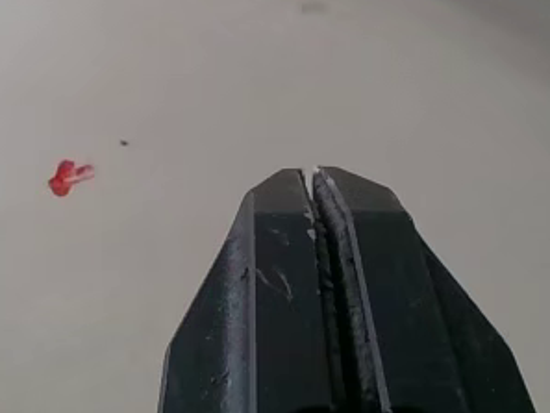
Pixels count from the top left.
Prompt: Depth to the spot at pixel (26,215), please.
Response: 206 mm

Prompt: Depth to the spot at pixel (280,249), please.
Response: 74 mm

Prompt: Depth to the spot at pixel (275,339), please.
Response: 65 mm

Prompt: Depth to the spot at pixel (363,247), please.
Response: 73 mm

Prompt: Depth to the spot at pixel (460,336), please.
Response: 68 mm

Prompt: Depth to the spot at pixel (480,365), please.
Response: 66 mm

